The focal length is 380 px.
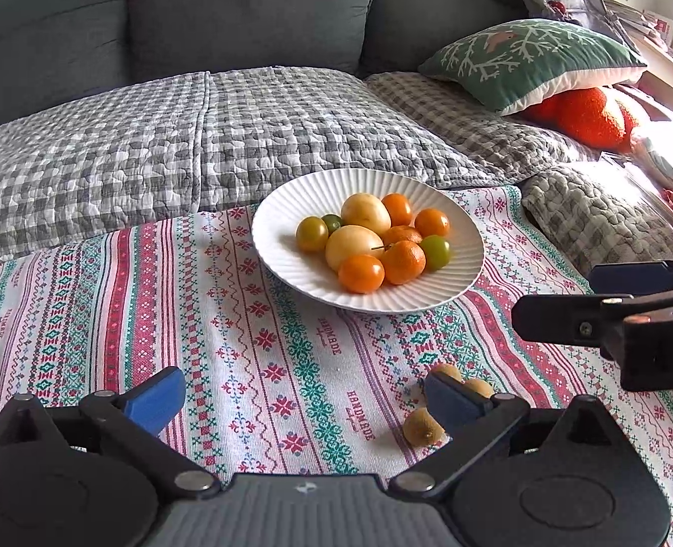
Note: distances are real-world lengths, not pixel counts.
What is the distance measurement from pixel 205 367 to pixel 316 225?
151 mm

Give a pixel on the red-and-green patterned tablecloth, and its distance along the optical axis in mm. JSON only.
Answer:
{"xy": [81, 303], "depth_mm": 282}

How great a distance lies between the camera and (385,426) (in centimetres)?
23.6

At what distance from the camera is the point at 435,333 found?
11.39 inches

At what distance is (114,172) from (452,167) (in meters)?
0.40

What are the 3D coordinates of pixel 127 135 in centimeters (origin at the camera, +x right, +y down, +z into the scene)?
(-26.1, -17.9, 40.1)

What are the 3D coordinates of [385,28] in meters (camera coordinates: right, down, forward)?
(0.130, -0.590, 0.760)

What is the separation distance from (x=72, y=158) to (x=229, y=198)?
0.719ft

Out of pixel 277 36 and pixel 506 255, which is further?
pixel 277 36

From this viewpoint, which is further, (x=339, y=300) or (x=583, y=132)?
(x=583, y=132)

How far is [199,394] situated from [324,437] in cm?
8.9

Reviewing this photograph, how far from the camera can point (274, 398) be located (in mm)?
246

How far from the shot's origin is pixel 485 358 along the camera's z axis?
0.916 ft

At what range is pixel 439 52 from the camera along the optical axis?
0.68 meters

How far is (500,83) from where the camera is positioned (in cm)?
50.2

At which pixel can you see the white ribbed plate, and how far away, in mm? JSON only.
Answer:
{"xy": [463, 263], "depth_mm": 318}

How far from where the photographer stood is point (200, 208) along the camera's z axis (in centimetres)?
38.5

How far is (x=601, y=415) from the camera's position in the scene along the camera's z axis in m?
0.07

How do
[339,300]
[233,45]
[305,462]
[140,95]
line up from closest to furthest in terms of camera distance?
1. [305,462]
2. [339,300]
3. [140,95]
4. [233,45]
